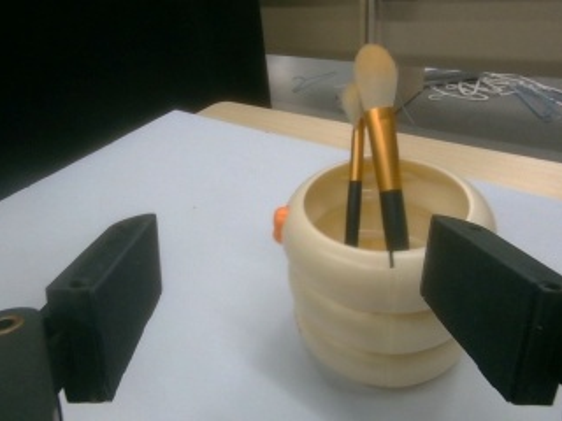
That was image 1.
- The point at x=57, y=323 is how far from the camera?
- 0.064 meters
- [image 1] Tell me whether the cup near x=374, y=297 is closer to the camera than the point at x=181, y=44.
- yes
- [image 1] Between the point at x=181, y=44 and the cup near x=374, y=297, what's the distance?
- 1.291 meters
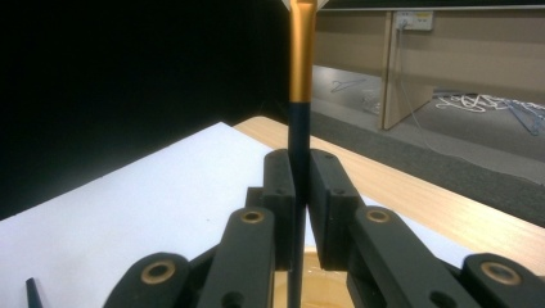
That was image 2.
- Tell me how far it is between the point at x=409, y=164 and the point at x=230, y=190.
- 1.396 meters
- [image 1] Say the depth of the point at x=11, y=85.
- 0.847 meters
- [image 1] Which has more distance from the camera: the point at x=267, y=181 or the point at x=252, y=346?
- the point at x=267, y=181
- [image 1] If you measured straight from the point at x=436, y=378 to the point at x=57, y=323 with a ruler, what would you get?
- 0.215 meters
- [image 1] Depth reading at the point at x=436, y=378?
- 0.221 meters
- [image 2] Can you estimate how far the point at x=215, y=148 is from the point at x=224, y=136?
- 0.041 meters
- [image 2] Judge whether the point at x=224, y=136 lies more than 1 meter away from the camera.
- no
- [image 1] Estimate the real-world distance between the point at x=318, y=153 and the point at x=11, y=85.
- 0.819 meters
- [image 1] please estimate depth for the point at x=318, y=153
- 0.439 meters
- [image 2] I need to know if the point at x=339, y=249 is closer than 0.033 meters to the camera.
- no
